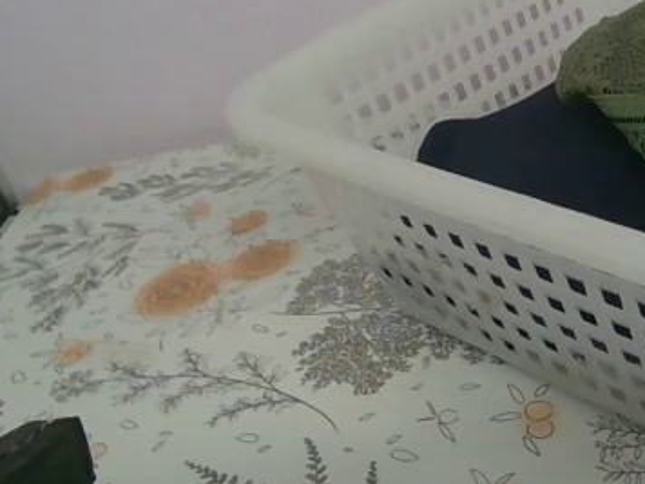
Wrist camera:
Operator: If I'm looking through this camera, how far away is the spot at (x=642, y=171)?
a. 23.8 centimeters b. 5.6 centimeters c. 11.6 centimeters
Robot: a. 23.8 centimeters
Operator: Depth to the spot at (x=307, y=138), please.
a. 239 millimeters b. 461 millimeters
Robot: a. 239 millimeters
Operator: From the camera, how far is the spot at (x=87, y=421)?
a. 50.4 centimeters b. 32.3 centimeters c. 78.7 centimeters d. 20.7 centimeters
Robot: b. 32.3 centimeters
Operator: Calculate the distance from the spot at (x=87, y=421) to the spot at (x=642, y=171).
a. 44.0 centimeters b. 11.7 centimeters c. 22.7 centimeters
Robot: c. 22.7 centimeters
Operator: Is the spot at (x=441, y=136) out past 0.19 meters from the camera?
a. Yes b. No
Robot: a. Yes
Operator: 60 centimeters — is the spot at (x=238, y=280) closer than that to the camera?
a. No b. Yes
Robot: b. Yes
